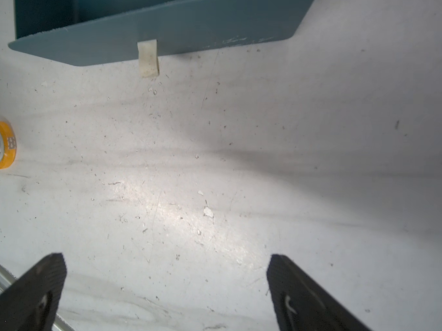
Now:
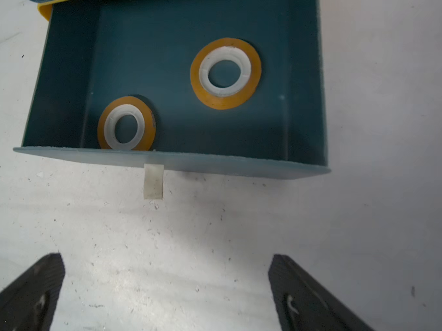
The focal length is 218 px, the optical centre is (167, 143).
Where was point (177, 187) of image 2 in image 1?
[173, 70]
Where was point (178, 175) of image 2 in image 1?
[173, 58]
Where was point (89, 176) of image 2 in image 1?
[88, 76]
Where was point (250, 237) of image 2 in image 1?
[244, 104]
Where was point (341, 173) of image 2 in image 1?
[341, 20]
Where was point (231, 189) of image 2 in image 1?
[225, 62]
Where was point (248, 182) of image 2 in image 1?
[242, 51]
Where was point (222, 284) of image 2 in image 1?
[219, 149]
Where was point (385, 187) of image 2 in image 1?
[388, 26]
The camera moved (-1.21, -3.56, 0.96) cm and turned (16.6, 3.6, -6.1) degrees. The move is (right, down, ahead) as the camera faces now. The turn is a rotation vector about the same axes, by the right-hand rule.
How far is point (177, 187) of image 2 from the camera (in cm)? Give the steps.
In image 1: (173, 70)
Lens distortion: small, but non-square pixels can throw off triangulation
Depth by eye: about 17.5 cm
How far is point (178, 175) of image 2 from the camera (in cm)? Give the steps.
In image 1: (173, 58)
Lens distortion: small, but non-square pixels can throw off triangulation
Depth by eye: about 17.7 cm
